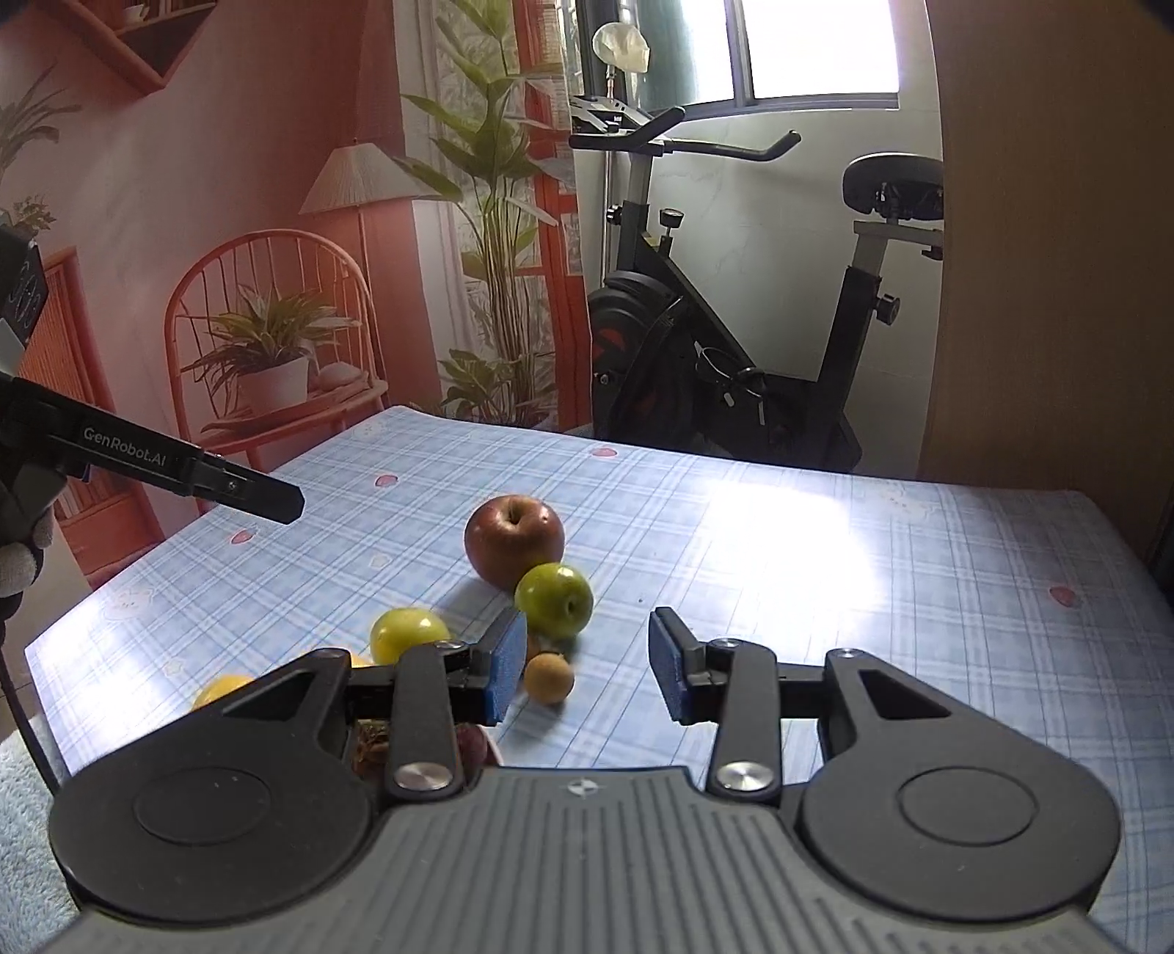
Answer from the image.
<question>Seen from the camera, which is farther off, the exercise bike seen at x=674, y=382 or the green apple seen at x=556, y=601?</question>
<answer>That would be the exercise bike.</answer>
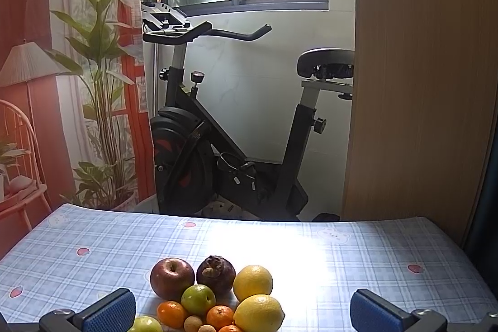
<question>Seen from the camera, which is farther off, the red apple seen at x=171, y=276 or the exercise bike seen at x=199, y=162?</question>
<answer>That would be the exercise bike.</answer>
